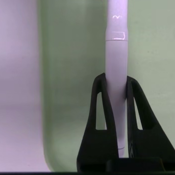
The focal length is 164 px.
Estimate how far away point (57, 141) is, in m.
0.161
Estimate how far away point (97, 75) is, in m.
0.153
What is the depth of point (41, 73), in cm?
15.4
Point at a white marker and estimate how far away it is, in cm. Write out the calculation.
Pixel: (116, 58)
Endpoints: (105, 74), (126, 74)
Span in the image = 126 - 105 = 21 px
Physical span ≈ 1.9 cm
Depth = focal length × physical span / span in the image = 164 × 1.9 / 21 = 14.8 cm
